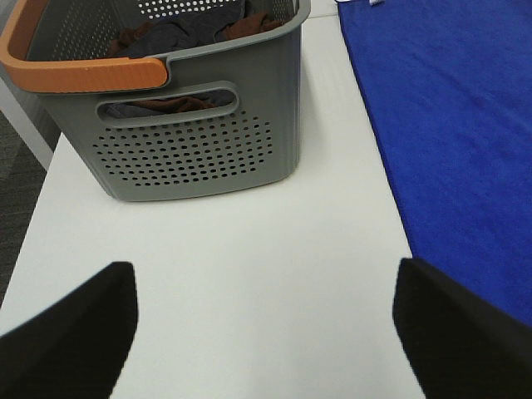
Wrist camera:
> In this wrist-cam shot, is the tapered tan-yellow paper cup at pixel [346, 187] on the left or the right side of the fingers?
can't see any tapered tan-yellow paper cup
> Check whether the camera can see an orange handle. Return a boolean.
true
